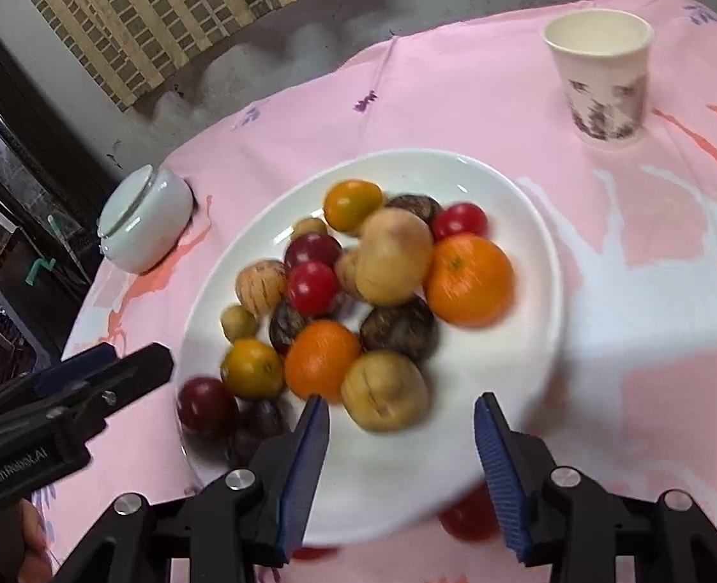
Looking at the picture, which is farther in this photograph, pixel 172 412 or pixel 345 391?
pixel 172 412

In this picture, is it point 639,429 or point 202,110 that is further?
point 202,110

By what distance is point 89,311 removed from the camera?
47.3cm

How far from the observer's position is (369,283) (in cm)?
17.6

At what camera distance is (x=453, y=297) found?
0.180 m

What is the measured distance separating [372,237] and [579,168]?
156 millimetres

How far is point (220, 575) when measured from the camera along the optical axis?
0.051m

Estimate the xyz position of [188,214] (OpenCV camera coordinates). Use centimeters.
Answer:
(-21.1, -9.4, 44.6)

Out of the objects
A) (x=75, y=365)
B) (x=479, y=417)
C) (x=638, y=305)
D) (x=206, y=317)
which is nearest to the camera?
(x=479, y=417)

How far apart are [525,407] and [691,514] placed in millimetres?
90

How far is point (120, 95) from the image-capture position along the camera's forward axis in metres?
0.898

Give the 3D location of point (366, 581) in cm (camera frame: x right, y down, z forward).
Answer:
(0.0, 14.6, 16.0)

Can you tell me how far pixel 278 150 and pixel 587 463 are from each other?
0.397m

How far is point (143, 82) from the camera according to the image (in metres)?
0.857

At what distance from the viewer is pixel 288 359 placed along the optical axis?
0.675 ft

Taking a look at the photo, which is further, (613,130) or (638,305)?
(613,130)

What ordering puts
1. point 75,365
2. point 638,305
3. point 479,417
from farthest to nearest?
point 75,365 > point 638,305 > point 479,417

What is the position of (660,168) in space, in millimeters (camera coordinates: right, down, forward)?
(188, -82, 186)

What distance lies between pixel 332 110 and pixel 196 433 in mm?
347

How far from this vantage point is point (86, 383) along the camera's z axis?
125 millimetres

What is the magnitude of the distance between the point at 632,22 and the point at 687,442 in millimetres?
248

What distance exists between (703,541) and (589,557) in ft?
0.090

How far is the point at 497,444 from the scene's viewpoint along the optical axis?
8.9cm
